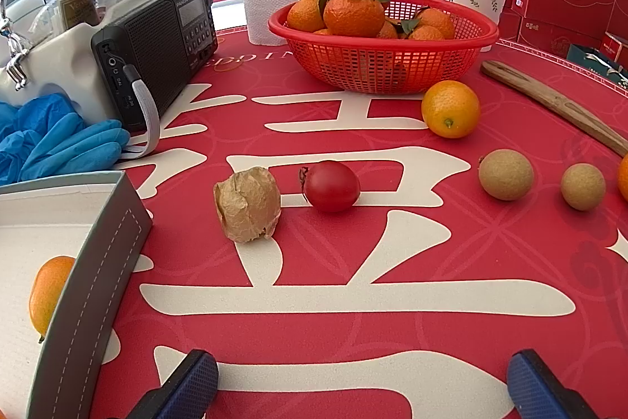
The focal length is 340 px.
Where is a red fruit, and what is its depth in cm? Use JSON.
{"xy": [331, 193], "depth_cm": 14.0}
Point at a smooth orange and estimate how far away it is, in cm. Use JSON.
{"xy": [449, 108], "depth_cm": 16.4}
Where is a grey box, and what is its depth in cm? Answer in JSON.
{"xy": [90, 288], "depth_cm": 10.1}
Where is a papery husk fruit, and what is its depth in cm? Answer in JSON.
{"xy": [248, 205], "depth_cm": 12.7}
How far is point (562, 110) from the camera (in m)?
0.21
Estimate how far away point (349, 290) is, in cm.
12.9
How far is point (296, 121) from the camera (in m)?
0.20
